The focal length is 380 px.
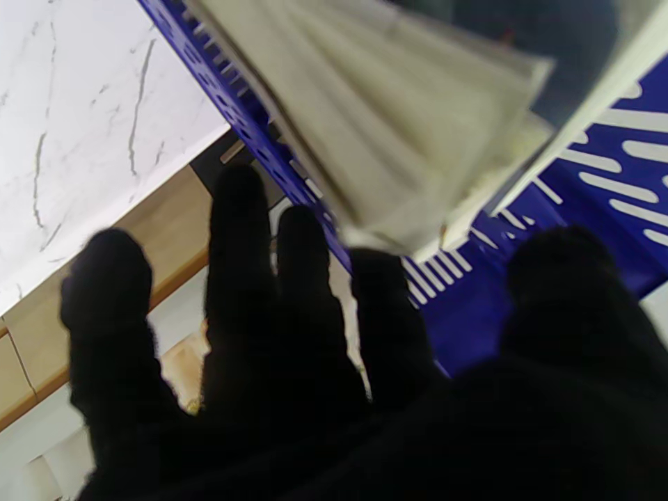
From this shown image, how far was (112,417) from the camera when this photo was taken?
7.7 cm

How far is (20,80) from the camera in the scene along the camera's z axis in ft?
0.599

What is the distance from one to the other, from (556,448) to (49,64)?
26.2cm

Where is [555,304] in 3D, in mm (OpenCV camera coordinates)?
(37, 9, 70)

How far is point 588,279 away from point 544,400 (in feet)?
0.092

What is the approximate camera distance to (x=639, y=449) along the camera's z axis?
50mm

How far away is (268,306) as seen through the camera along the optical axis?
98 millimetres

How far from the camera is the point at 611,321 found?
66 millimetres

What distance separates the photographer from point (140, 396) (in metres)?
0.082

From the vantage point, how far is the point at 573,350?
0.065m

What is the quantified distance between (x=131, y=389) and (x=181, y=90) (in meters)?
0.244

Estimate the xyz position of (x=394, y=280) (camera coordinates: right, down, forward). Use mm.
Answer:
(18, 9, 118)

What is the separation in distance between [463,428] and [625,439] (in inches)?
0.72

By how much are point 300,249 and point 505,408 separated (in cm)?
7.3

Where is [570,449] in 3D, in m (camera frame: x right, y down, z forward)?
(0.028, 0.024, 0.050)

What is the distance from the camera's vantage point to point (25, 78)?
184 mm

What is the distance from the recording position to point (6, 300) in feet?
0.977

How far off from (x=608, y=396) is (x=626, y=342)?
13 mm
